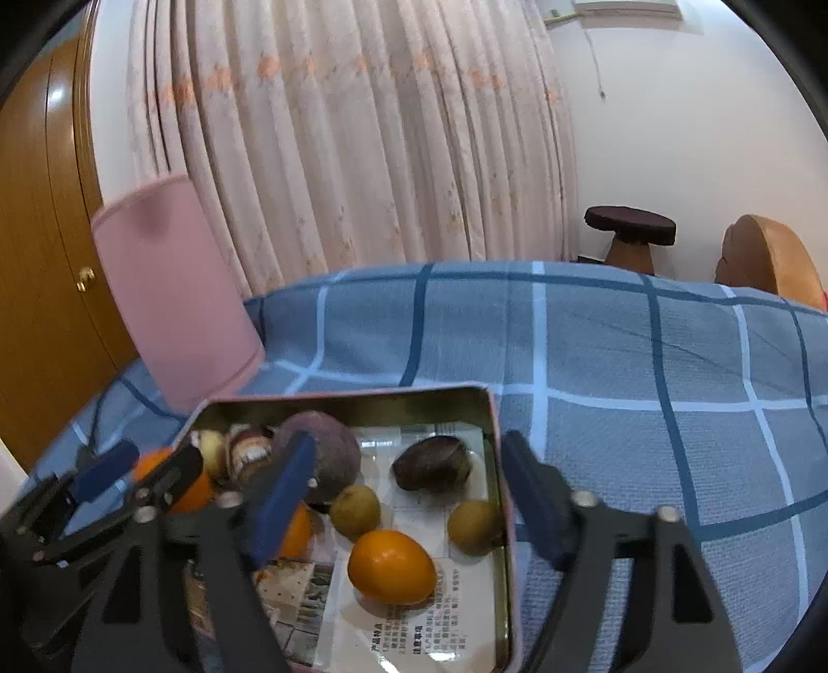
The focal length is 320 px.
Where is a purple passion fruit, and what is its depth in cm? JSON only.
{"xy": [331, 457], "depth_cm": 15.6}
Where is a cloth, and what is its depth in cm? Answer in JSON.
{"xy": [646, 389], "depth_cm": 19.0}
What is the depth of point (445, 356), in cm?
26.1
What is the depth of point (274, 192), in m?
0.82
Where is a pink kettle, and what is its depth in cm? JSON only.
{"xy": [175, 289], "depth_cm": 22.7}
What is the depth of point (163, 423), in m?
0.26
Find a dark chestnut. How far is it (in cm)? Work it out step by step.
Pixel: (432, 463)
Edges: (395, 479), (468, 453)
Span in pixels = √((468 - 395)² + (479 - 453)²) = 77 px
Physical span ≈ 4.0 cm
Distance = focal length · physical span / span in pixels = 320 · 4.0 / 77 = 16.6 cm
